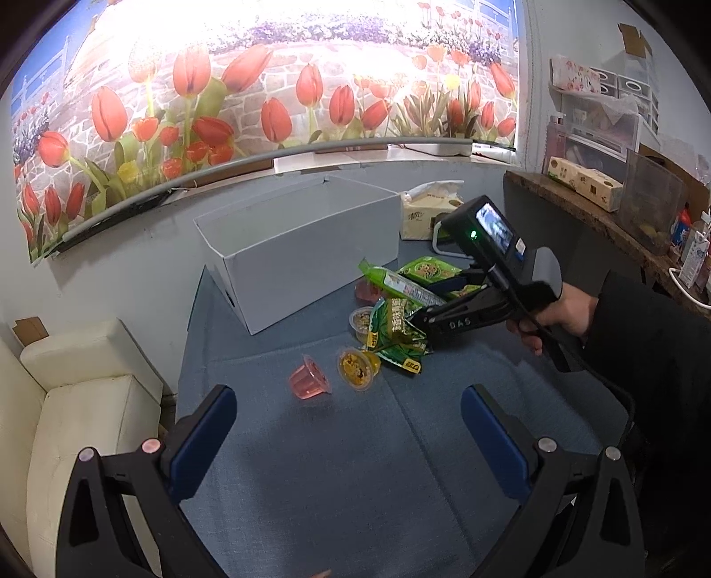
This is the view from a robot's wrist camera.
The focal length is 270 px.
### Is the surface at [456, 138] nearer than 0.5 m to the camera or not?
No.

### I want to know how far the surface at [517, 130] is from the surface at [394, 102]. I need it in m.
~0.459 m.

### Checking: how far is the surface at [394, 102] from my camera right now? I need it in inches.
~19.5 in.

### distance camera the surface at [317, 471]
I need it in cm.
~21.4 cm.

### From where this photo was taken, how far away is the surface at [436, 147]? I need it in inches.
~25.2 in.

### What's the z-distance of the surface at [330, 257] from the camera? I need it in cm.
~37.1 cm.

